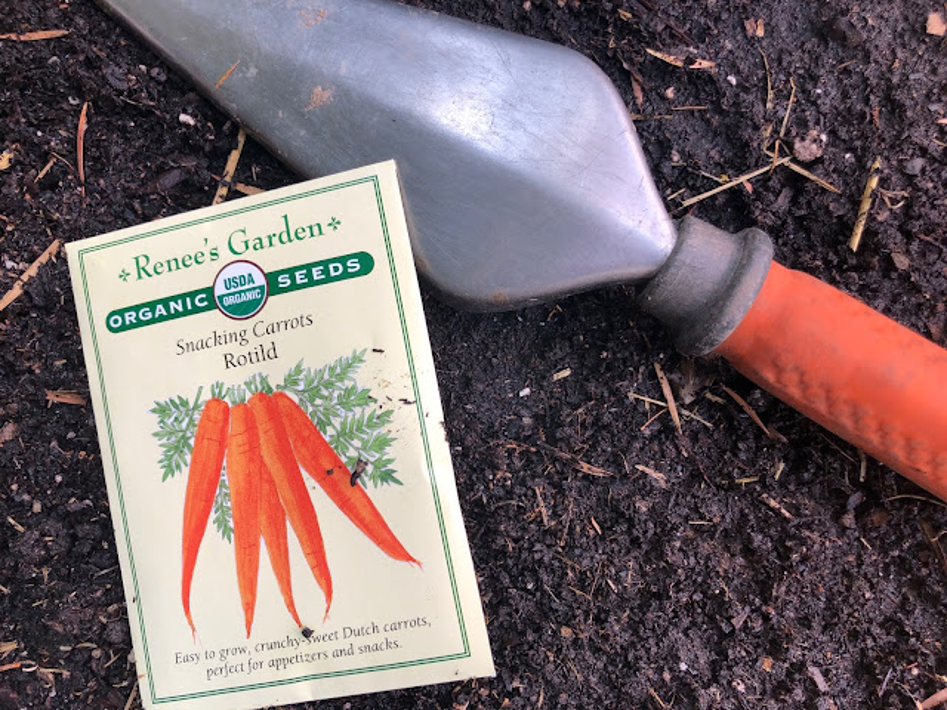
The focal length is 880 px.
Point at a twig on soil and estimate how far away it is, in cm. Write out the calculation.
Position in the image: (733, 182)
Edge pixels: (681, 206), (787, 159)
Size in pixels = √((787 - 681)² + (206 - 159)²) = 116 px
Real size ≈ 2.8 cm
Depth = focal length × real size / size in pixels = 880 × 2.8 / 116 = 21.2 cm
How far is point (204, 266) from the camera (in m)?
0.207
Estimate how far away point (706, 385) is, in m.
0.212
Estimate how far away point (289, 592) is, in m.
0.209
